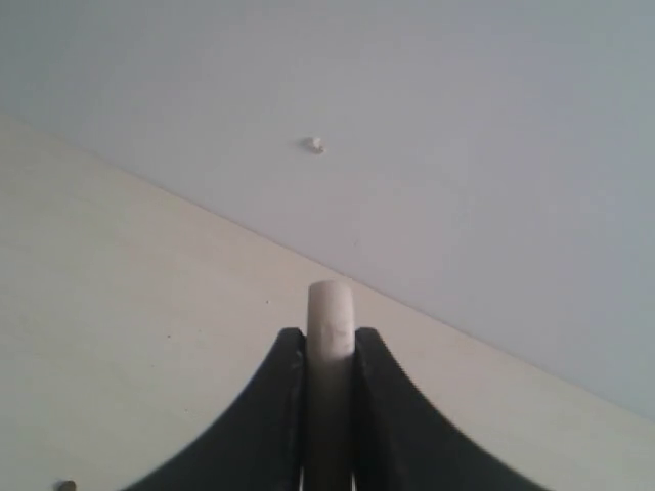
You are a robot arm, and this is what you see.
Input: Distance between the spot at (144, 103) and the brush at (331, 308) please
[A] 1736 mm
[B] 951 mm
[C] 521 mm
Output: C
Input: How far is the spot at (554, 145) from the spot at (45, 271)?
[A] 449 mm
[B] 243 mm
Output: A
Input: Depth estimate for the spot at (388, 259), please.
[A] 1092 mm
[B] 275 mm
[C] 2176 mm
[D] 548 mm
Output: D
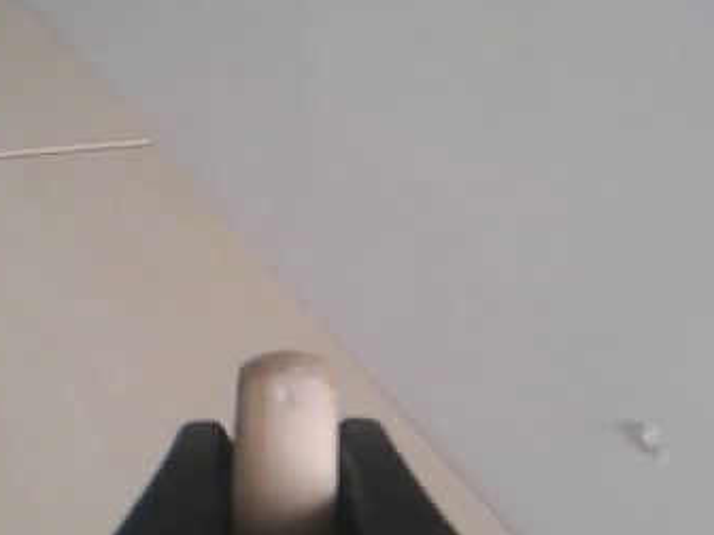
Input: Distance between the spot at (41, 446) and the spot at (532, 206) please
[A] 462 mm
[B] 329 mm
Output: B
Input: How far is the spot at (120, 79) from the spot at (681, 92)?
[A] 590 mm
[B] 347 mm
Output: A
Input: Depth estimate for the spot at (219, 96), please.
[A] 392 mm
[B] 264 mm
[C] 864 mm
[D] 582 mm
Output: C
